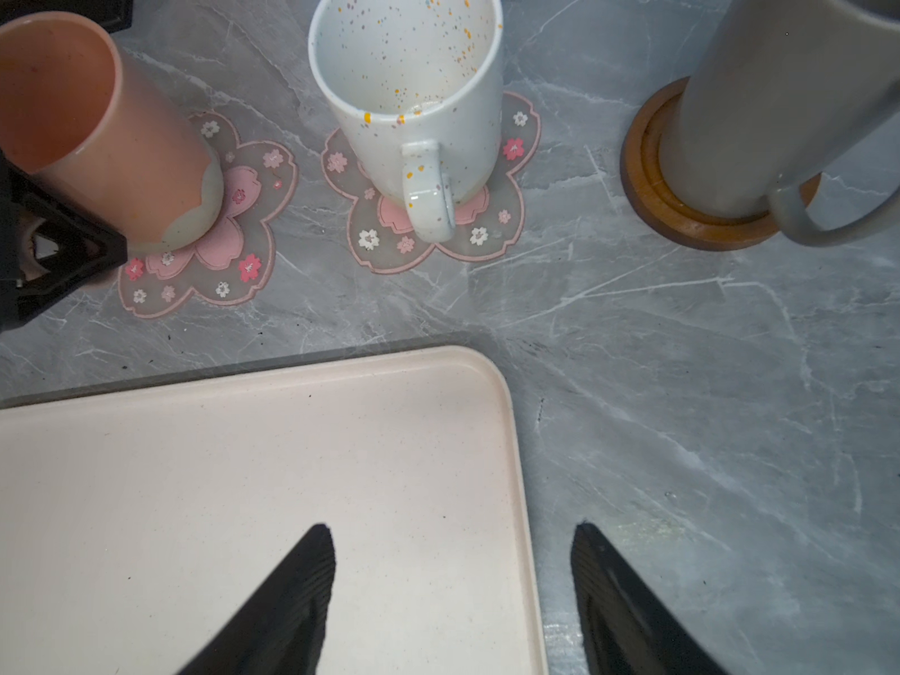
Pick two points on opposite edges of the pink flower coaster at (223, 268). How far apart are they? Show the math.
Actual size ~ 12.6 cm
Edge pixels: (179, 305), (255, 141)
Size in the image = sqrt((255 - 179)**2 + (305 - 141)**2) = 181 px
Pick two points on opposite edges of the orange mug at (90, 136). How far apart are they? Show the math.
Actual size ~ 6.9 cm
Edge pixels: (54, 191), (137, 67)
Size in the image = sqrt((137 - 54)**2 + (191 - 67)**2) = 149 px
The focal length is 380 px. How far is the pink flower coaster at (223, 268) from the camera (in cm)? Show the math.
Depth = focal length * actual size / size in the image = 380 * 12.6 / 181 = 26.5 cm
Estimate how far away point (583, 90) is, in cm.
26.3
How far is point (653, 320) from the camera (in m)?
0.225
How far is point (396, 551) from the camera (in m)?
0.215
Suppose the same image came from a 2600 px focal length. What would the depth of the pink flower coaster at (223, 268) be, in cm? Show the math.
Depth = focal length * actual size / size in the image = 2600 * 12.6 / 181 = 181.0 cm
